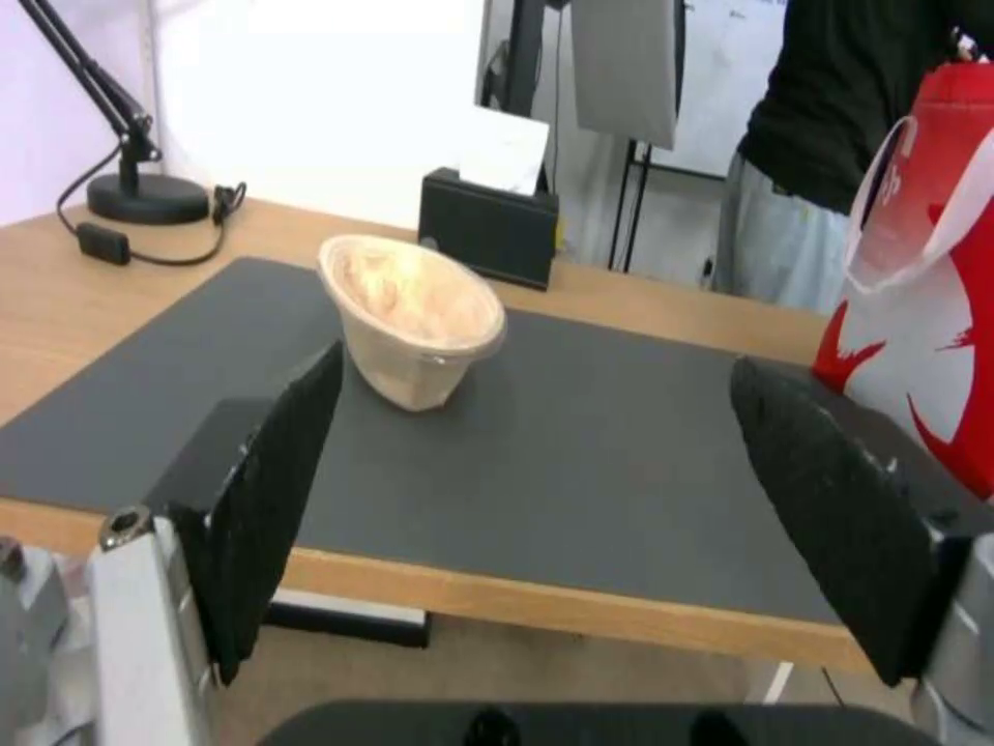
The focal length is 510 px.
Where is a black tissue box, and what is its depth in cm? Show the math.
Position in the image: (498, 231)
Opposite edges: (420, 210), (554, 245)
Size in pixels = sqrt((554 - 420)^2 + (245 - 210)^2) = 138 px
True size: about 19.7 cm
Distance = focal length * true size / size in pixels = 510 * 19.7 / 138 = 72.8 cm
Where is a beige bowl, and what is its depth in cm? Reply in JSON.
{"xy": [422, 317], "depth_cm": 49.8}
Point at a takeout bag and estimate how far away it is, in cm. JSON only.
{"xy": [909, 335], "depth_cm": 51.5}
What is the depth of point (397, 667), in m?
1.177
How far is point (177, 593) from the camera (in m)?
0.073
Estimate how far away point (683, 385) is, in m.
0.561
